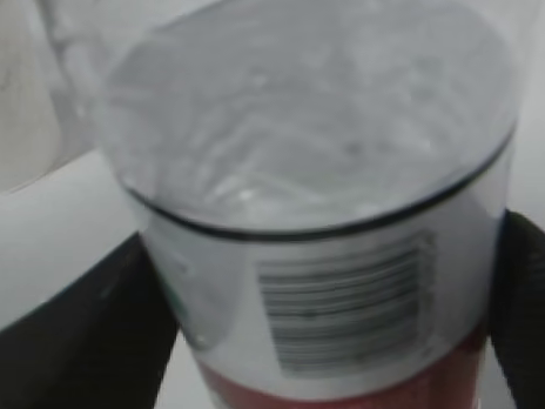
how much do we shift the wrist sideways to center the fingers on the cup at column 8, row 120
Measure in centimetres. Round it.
Left by 13 cm
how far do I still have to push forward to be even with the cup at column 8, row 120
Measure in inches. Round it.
5 in
